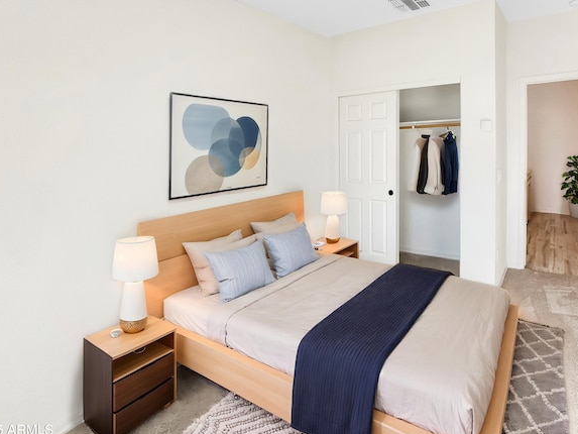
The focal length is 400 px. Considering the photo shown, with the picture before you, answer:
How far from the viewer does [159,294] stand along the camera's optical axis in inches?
106

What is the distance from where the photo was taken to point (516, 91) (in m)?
4.32

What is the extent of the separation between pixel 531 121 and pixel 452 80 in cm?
494

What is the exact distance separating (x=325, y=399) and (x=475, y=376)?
2.20ft

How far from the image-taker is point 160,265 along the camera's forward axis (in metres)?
2.67

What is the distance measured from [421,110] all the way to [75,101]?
4.30 metres

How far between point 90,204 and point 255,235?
1.24 metres

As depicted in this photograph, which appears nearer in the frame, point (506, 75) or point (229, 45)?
point (229, 45)

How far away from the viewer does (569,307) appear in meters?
3.50

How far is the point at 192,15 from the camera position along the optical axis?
2867mm

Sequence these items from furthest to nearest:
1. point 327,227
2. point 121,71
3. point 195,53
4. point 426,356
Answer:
point 327,227
point 195,53
point 121,71
point 426,356

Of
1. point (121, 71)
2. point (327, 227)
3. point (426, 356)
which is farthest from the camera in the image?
point (327, 227)

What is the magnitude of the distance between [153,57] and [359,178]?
2.63m

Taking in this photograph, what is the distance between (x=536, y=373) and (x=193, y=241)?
244cm

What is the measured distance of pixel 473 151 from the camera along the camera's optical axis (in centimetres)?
375

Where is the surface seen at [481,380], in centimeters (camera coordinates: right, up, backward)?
(83, -70, -174)

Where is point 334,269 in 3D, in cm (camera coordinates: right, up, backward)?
(35, -41, -312)

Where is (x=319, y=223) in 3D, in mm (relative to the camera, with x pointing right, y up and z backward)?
(337, -71, -4470)

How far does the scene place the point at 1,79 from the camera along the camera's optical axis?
1878 millimetres

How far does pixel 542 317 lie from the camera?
3.34m

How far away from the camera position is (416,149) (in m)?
4.78

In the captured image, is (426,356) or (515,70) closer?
(426,356)

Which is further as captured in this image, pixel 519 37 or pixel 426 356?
pixel 519 37
